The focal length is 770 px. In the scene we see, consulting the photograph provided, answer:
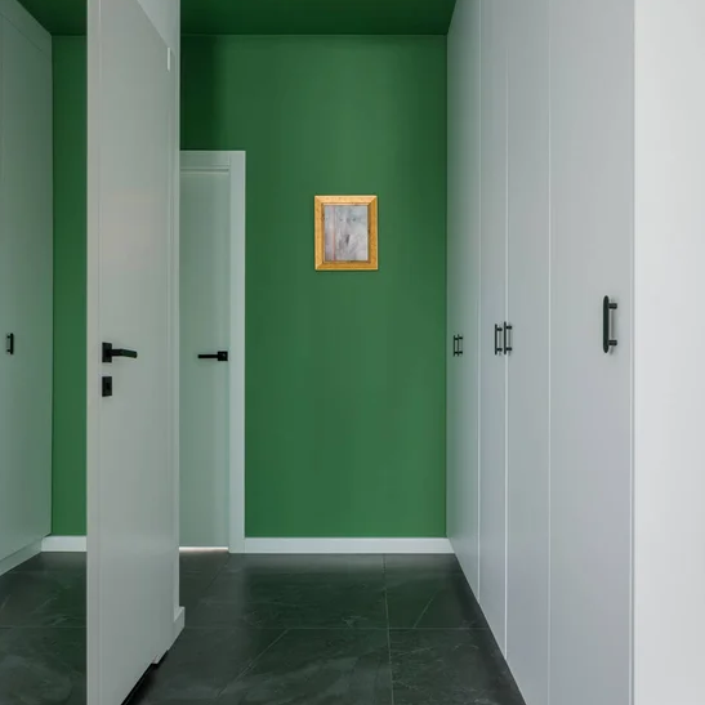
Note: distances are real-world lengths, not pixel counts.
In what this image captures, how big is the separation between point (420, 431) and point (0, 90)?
287cm

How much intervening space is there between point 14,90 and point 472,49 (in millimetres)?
2095

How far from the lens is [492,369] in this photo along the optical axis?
8.51ft

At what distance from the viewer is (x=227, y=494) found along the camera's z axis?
3997mm

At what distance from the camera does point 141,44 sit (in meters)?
2.33

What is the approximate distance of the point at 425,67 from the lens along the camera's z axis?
4.00 metres

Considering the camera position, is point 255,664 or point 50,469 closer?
point 50,469

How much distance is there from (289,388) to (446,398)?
808 millimetres

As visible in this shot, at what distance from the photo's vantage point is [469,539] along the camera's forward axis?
315cm

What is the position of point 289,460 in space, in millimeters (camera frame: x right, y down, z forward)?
(-324, 556, 3969)

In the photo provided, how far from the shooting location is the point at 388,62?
13.1 ft

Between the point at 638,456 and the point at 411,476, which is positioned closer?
the point at 638,456

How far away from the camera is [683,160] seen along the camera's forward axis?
1.24 meters

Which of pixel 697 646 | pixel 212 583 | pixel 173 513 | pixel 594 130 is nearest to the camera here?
pixel 697 646

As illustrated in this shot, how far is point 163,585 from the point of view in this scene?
8.37 feet

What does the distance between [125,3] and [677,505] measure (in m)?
1.92

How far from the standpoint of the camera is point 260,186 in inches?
156

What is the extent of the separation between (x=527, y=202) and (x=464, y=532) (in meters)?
1.70

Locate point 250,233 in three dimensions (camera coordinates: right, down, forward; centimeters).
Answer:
(-52, -61, 397)

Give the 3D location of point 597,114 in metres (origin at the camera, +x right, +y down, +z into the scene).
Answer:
(0.46, -0.45, 1.45)

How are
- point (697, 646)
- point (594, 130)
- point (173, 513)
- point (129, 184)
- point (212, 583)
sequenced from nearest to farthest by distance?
point (697, 646) → point (594, 130) → point (129, 184) → point (173, 513) → point (212, 583)

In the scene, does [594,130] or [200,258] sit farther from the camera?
[200,258]

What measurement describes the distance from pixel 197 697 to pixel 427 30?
3.22 m
